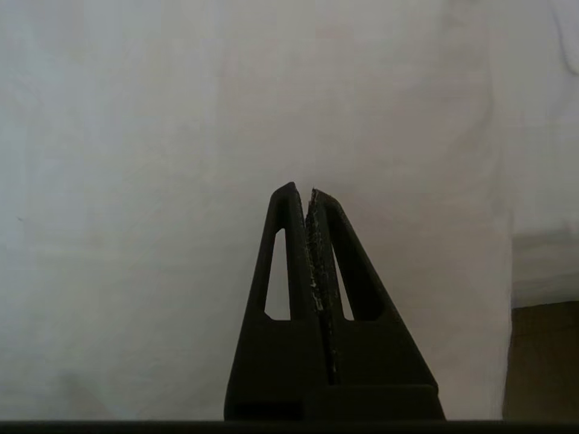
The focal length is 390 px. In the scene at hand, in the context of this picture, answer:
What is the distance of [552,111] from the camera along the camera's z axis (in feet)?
0.732

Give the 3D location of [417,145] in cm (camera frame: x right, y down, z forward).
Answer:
(5.1, -2.9, 15.8)

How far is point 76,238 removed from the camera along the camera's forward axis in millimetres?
164

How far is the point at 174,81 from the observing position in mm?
160

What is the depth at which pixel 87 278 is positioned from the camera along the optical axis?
0.162 meters

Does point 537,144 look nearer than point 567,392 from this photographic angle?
Yes

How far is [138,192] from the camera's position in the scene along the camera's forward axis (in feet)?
0.536

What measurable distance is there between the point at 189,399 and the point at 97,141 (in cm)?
12.0

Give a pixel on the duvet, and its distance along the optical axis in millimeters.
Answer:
(102,181), 164 millimeters

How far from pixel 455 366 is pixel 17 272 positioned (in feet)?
0.669

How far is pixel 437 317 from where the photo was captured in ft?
0.577

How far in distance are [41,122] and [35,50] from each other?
0.100 feet

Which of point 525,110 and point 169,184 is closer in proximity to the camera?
point 169,184

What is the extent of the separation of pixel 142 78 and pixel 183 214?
0.060 meters

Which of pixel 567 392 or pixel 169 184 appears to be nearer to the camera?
pixel 169 184

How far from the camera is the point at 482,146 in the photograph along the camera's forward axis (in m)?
0.172

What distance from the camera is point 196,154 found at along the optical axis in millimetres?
161

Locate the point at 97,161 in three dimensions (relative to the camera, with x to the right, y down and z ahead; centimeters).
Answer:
(-8.3, -2.4, 16.4)
